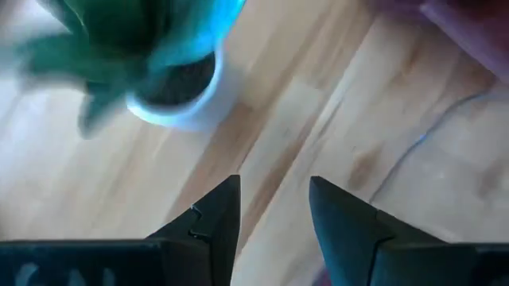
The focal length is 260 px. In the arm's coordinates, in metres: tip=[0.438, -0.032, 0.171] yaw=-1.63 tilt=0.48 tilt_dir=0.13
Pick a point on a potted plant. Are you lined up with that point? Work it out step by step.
Potted plant: pixel (137, 48)
Going straight down, the gripper lands at: (281, 183)
Offset right in the image ≈ -0.080 m
Offset up in the image ≈ 0.078 m
Image right, in the arm's axes = (cos(yaw), sin(yaw)) = (cos(-1.63), sin(-1.63)) = (-0.059, -0.998)
Image up, in the arm's axes = (-sin(yaw), cos(yaw)) = (0.998, -0.059)
Move = offset right × image right + offset up × image up = -0.080 × (-0.059, -0.998) + 0.078 × (0.998, -0.059) = (0.083, 0.075) m
New position = tip + move = (0.438, -0.032) + (0.083, 0.075) = (0.521, 0.043) m
Distance to move = √(0.083² + 0.075²) = 0.112 m
Lined up (within 0.02 m)? 0.112 ≥ 0.02, so no
